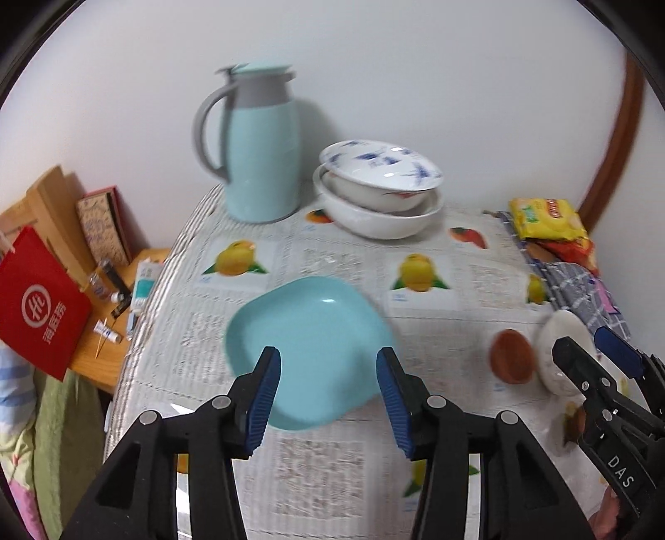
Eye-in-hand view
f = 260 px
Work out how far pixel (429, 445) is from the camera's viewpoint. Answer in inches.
2.5 inches.
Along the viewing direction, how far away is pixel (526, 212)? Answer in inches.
15.4 inches.
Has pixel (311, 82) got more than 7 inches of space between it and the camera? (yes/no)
Yes.
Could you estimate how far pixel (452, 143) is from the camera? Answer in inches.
15.6 inches.
